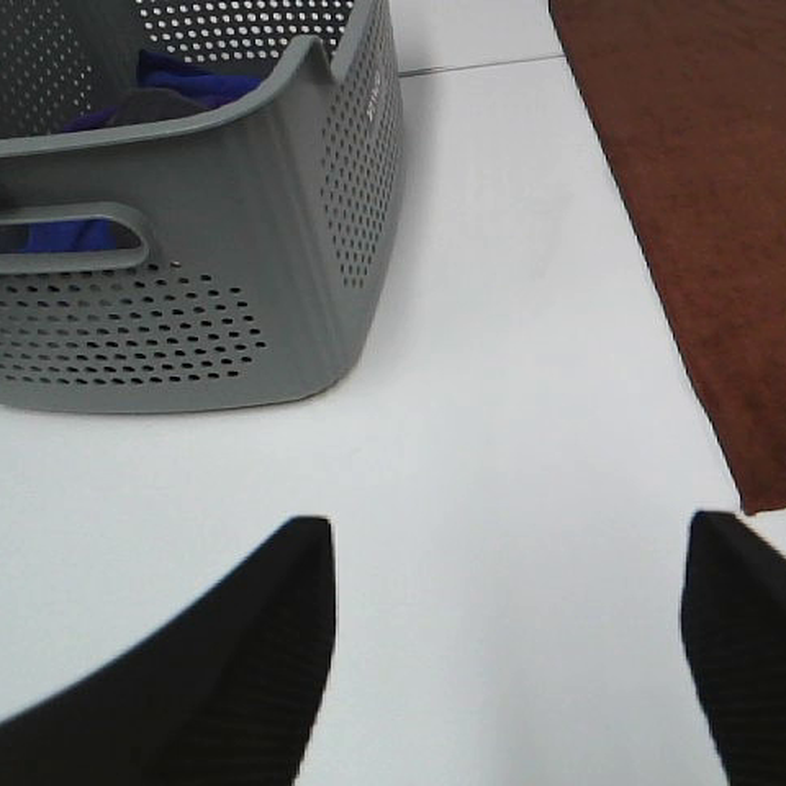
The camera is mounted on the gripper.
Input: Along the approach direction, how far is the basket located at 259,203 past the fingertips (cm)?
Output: 25.9 cm
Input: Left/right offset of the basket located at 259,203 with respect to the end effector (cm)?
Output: left by 10.5 cm
